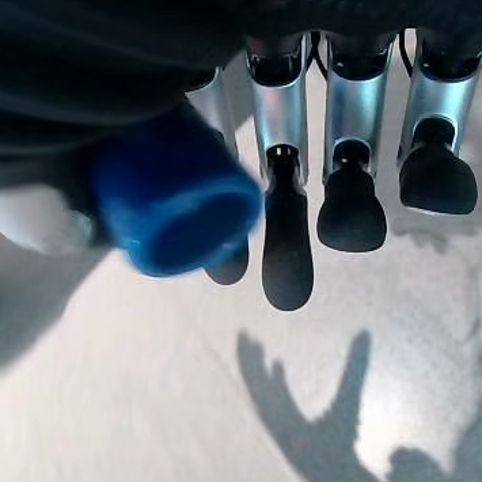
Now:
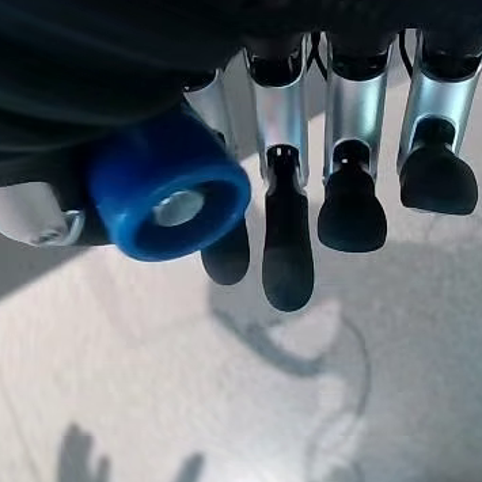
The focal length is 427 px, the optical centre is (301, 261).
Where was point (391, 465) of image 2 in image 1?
out of view
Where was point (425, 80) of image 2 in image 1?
on the gripper
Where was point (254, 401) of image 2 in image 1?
[407, 270]
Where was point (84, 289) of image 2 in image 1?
hidden
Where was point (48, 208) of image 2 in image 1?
on the gripper
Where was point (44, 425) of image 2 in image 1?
[214, 317]
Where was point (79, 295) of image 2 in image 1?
hidden
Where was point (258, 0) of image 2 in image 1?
on the gripper
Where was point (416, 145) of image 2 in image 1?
on the gripper
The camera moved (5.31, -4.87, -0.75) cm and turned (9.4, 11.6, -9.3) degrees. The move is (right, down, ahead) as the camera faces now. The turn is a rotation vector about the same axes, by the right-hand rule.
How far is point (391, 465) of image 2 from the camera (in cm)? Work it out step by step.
Match in image 1: out of view, so can't triangulate
Estimated depth ≈ 38.4 cm
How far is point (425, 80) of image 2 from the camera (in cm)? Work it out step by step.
Match in image 1: it moves with the camera, so can't triangulate
Estimated depth ≈ 11.4 cm
